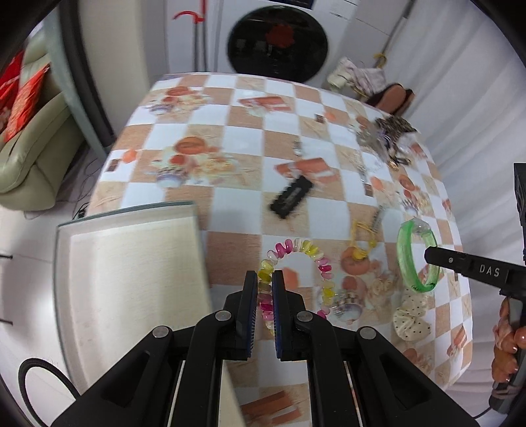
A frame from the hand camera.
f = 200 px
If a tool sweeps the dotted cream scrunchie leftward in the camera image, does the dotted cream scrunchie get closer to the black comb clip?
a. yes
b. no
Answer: a
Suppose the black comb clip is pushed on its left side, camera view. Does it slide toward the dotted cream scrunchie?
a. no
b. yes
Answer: b
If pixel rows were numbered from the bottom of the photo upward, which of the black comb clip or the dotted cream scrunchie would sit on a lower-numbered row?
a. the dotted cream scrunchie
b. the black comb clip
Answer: a
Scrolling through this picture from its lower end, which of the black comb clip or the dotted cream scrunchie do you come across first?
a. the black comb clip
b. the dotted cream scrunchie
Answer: b
